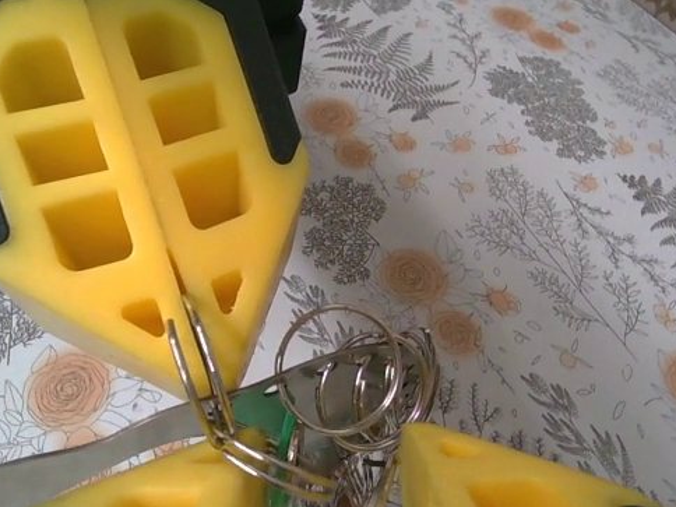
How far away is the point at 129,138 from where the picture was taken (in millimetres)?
80

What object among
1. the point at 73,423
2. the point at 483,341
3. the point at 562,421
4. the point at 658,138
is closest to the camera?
the point at 73,423

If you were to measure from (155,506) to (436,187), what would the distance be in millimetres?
326

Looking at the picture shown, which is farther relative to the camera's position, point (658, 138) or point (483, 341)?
point (658, 138)

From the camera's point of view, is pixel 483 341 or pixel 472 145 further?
pixel 472 145

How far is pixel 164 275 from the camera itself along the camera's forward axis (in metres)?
0.079

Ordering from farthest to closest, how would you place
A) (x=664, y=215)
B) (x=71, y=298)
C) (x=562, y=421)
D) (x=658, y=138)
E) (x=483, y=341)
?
(x=658, y=138) > (x=664, y=215) > (x=483, y=341) > (x=562, y=421) > (x=71, y=298)

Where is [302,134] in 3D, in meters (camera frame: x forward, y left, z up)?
(0.390, 0.026, 0.085)

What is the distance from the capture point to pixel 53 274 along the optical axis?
0.075m

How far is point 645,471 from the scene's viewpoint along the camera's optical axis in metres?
0.276

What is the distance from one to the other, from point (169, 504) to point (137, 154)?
4.9 cm

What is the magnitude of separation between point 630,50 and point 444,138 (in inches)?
9.61

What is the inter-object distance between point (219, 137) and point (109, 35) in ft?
0.073

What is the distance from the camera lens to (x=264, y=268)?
8.5cm

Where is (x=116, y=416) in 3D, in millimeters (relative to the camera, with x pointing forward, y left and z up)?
(261, 107, -79)

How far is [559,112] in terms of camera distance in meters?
0.440

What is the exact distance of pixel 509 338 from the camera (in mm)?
311

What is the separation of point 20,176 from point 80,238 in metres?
0.013

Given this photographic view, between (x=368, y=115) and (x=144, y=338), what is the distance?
35.6cm

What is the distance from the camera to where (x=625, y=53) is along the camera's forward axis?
0.505 meters

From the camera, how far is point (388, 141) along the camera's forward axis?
39.6 centimetres

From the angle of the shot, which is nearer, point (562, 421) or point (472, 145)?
point (562, 421)

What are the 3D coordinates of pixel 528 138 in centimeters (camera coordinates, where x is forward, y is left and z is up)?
(41.6, -14.5, 8.7)
